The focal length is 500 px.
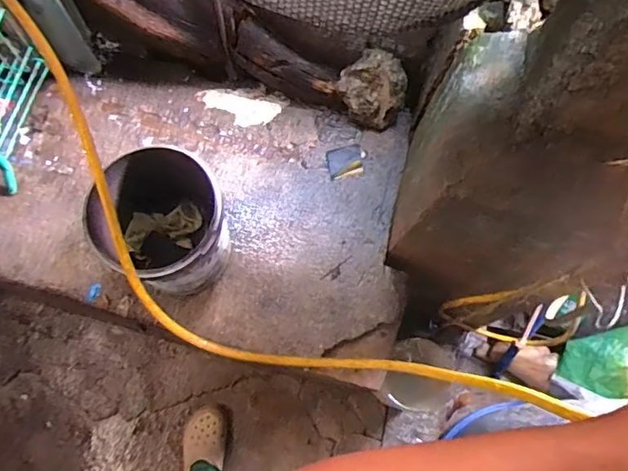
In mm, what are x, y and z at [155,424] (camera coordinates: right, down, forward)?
(-469, 557, 1439)

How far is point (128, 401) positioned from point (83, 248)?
0.646 meters

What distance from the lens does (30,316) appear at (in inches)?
60.37

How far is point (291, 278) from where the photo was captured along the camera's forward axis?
102.0cm

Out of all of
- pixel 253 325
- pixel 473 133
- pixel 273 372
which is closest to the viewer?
pixel 473 133

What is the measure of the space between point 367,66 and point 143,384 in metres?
1.111

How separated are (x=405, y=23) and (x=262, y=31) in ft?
1.382

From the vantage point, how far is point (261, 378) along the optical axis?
1452 mm

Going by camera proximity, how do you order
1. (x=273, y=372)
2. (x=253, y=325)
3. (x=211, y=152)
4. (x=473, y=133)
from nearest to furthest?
(x=473, y=133)
(x=253, y=325)
(x=211, y=152)
(x=273, y=372)

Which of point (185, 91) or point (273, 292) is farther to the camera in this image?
point (185, 91)

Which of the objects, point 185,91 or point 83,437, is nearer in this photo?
point 185,91

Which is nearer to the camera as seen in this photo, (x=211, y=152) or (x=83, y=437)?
(x=211, y=152)

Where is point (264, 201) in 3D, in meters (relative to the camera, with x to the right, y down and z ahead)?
(-0.109, -0.074, 1.070)

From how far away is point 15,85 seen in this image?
1041 millimetres

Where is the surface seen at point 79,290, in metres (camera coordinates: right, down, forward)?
(-0.493, 0.115, 1.011)

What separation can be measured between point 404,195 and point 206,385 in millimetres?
847

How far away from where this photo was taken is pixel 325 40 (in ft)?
3.362

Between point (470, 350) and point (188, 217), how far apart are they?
955 millimetres

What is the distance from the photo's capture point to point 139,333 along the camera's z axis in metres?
1.505

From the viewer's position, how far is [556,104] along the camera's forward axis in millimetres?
623

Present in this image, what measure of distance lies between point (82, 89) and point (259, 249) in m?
0.570

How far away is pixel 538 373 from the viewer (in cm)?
144.8

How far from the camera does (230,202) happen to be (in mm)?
1059
